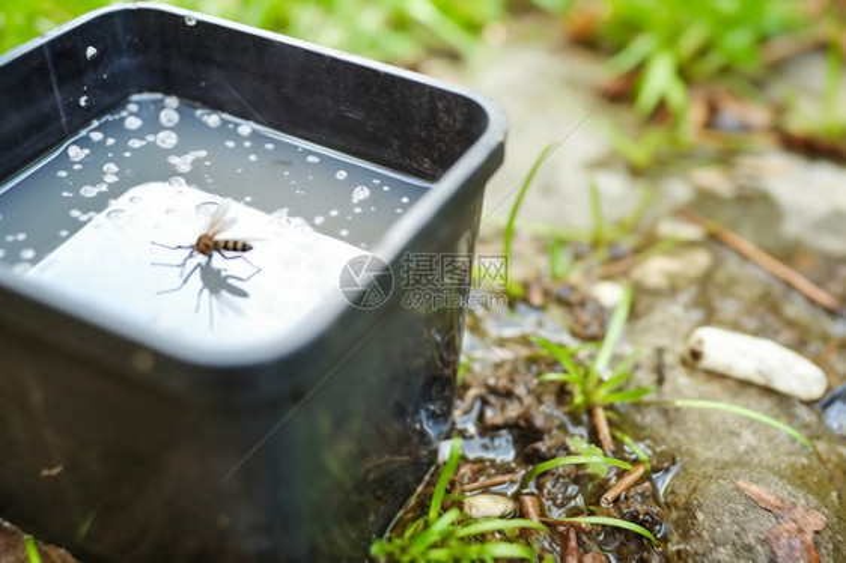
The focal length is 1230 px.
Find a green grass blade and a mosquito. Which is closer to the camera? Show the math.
Green grass blade: pixel (744, 414), depth ≈ 21.4 cm
Mosquito: pixel (213, 241), depth ≈ 18.1 cm
Comparison: 18.1 < 21.4
Closer: mosquito
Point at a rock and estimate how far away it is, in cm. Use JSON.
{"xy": [756, 362], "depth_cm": 22.4}
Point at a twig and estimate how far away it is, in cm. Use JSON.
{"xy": [768, 264], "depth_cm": 26.0}
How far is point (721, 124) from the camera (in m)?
0.31
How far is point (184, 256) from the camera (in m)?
0.18
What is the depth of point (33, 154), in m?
0.20
